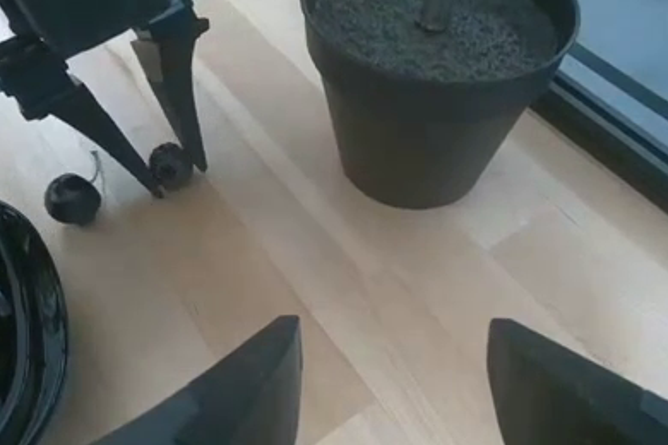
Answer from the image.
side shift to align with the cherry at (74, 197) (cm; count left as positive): 14.8
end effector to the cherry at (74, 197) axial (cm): 18.1
